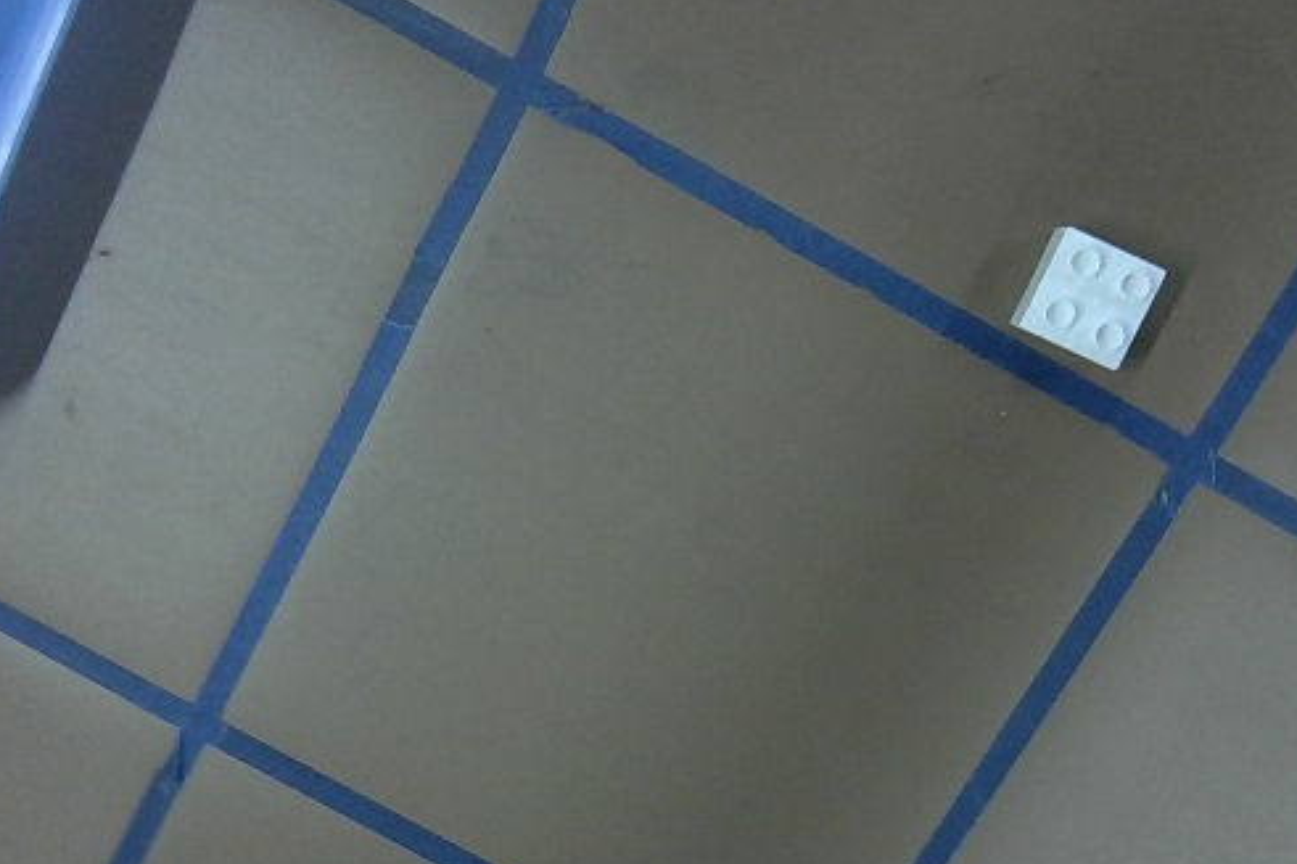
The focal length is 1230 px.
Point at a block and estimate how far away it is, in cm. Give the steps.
Position in the image: (1089, 297)
Edges: (1035, 270), (1139, 322)
Size in pixels = √((1139 - 1035)² + (322 - 270)²) = 116 px
True size ≈ 3.4 cm
Depth = focal length × true size / size in pixels = 1230 × 3.4 / 116 = 36.1 cm
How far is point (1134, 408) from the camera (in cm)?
38.1
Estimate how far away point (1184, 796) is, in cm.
40.5
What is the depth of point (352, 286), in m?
0.387
